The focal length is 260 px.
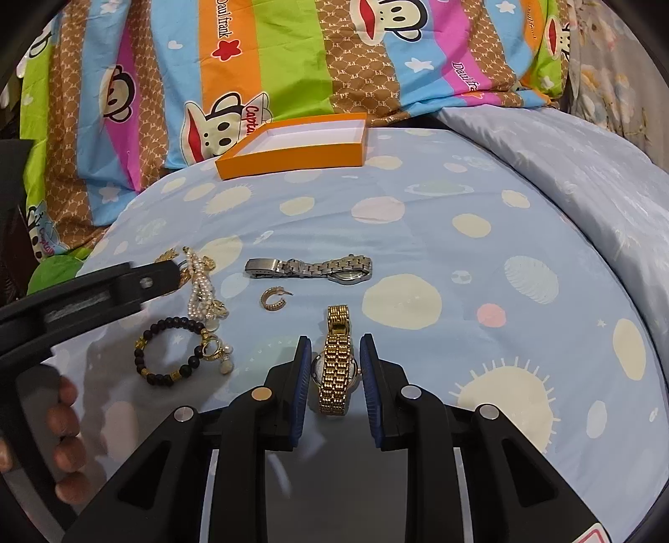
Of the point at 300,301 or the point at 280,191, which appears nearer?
the point at 300,301

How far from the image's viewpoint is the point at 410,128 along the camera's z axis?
0.444m

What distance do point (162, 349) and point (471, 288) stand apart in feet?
0.723

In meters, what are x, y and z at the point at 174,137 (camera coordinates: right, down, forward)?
(-0.365, -0.326, 0.435)

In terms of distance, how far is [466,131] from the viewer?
0.350 m

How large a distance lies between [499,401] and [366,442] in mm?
71

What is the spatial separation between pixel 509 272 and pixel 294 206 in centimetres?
20.0

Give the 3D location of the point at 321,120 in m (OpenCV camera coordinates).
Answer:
(-0.027, -0.311, 0.430)

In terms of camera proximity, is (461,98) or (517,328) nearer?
(517,328)

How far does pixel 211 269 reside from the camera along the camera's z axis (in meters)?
0.202

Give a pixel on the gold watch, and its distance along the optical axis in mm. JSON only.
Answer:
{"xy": [337, 359], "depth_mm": 115}

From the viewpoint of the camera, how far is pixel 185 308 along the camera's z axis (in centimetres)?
17.8

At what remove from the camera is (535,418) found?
0.092m

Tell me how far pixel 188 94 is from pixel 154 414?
586 mm

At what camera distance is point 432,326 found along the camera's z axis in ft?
0.462

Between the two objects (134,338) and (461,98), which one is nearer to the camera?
(134,338)

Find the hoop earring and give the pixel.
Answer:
(274, 299)

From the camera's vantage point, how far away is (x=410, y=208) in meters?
0.223

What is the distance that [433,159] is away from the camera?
0.298m
